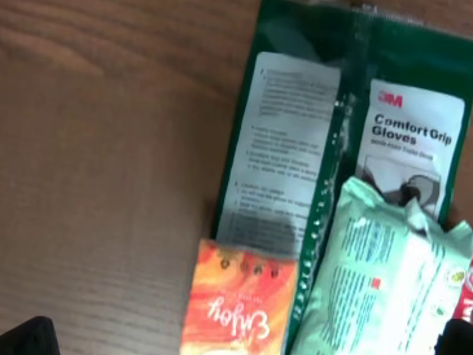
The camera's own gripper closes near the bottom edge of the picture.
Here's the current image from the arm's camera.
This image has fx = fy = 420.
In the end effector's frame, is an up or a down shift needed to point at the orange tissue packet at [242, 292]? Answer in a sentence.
Go down.
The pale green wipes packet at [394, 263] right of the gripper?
Yes.
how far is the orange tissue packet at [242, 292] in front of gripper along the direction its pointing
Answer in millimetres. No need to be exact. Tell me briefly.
Approx. 90 millimetres.
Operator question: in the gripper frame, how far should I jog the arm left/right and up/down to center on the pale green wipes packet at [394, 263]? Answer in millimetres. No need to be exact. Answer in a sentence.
You'd move 76 millimetres right and 52 millimetres down.
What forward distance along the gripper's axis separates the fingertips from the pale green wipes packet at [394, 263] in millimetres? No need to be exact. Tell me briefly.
103 millimetres from the fingertips.
